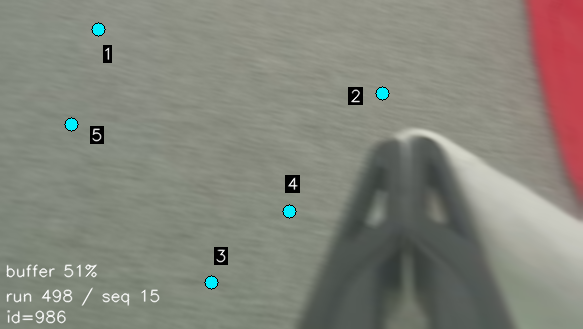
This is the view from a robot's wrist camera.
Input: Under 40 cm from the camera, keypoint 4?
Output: yes
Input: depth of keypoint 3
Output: approx. 15.6 cm
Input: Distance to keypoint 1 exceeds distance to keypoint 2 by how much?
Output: approx. 3.9 cm
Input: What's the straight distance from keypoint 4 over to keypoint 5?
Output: approx. 8.4 cm
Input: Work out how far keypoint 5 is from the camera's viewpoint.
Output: approx. 20.2 cm
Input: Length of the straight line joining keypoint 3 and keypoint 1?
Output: approx. 13.3 cm
